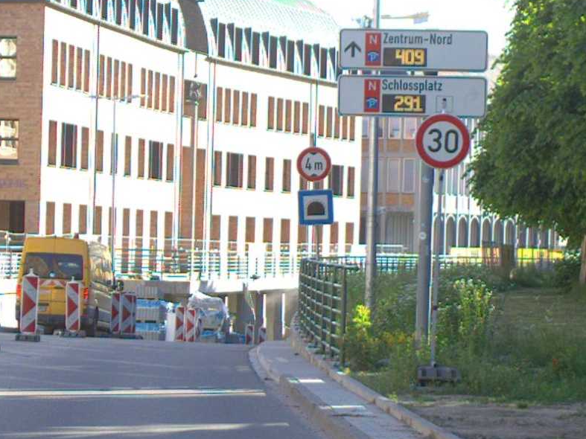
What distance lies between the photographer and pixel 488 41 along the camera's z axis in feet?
102

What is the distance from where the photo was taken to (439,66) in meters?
31.1

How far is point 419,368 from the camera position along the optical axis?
26769 mm

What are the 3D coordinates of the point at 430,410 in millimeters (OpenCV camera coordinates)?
(1218, 1680, 22709)

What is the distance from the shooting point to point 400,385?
2659 centimetres

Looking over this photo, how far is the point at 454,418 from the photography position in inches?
846

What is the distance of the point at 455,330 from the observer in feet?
105

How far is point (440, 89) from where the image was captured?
31.1 m

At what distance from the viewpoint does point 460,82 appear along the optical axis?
3115 cm

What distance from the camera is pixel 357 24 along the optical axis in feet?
102
